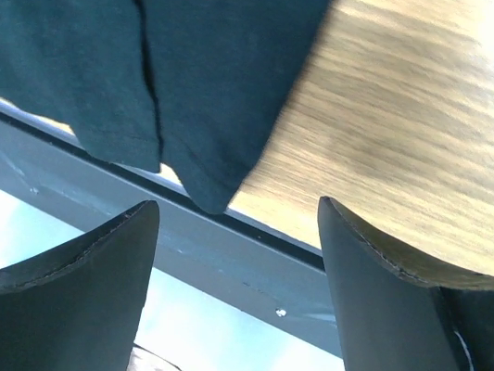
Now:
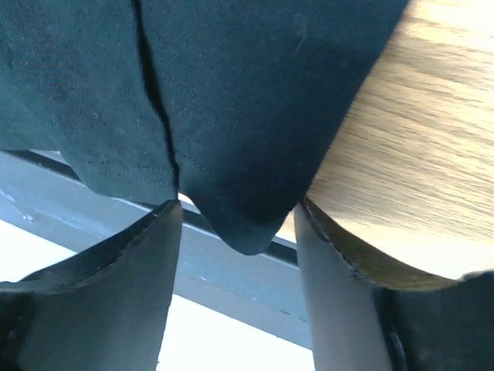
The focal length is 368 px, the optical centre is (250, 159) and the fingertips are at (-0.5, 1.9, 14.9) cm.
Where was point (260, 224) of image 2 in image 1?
[223, 187]
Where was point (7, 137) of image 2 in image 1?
[25, 104]
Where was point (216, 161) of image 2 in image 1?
[192, 136]
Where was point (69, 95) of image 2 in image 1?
[85, 76]
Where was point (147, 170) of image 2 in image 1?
[138, 140]
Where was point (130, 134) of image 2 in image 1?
[128, 110]
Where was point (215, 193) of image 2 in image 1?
[190, 162]
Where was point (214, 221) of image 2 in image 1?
[188, 185]
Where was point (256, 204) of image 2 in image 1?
[220, 171]
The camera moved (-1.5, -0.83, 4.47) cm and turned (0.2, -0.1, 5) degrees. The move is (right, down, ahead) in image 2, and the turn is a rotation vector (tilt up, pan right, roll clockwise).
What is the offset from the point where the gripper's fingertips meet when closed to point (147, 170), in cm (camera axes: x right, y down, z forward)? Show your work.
In image 1: (138, 140)
Lens distortion: small
With the camera's turn undone = (138, 140) rotated by (-0.2, 0.1, -5) degrees = (138, 151)
Disparity in y = 151 - 170 = -19 px
Pixels from centre = 151 - 159 = -8 px
Depth = (focal length · move down - pixels from centre · move ahead) / disparity = (368 · (-0.83) - (-8) · 4.47) / (-19) = (-305.44 - (-35.76)) / (-19) = -269.68 / (-19) = 14.2 cm
Right of the camera = (x - centre x) · depth / focal length = (147 - 250) · 14.2 / 368 = -4.0 cm
Down from the camera = (y - centre y) · depth / focal length = (170 - 159) · 14.2 / 368 = 0.4 cm
From the fingertips = (right, down, depth) - fingertips = (-4.0, 0.4, 14.2) - (-0.5, 1.9, 14.9) = (-3.5, -1.5, -0.7) cm
Would the fingertips close on that exact spot? maybe
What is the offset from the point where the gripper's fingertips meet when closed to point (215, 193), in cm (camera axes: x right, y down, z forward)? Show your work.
In image 1: (190, 162)
Lens distortion: small
With the camera's turn undone = (190, 162) rotated by (-0.2, 0.1, -5) degrees = (191, 168)
Disparity in y = 168 - 193 = -25 px
Pixels from centre = 168 - 159 = 9 px
Depth = (focal length · move down - pixels from centre · move ahead) / disparity = (368 · (-0.83) - 9 · 4.47) / (-25) = (-305.44 - 40.23) / (-25) = -345.67 / (-25) = 13.8 cm
Right of the camera = (x - centre x) · depth / focal length = (215 - 250) · 13.8 / 368 = -1.3 cm
Down from the camera = (y - centre y) · depth / focal length = (193 - 159) · 13.8 / 368 = 1.3 cm
From the fingertips = (right, down, depth) - fingertips = (-1.3, 1.3, 13.8) - (-0.5, 1.9, 14.9) = (-0.8, -0.6, -1.1) cm
Would the fingertips close on that exact spot? maybe
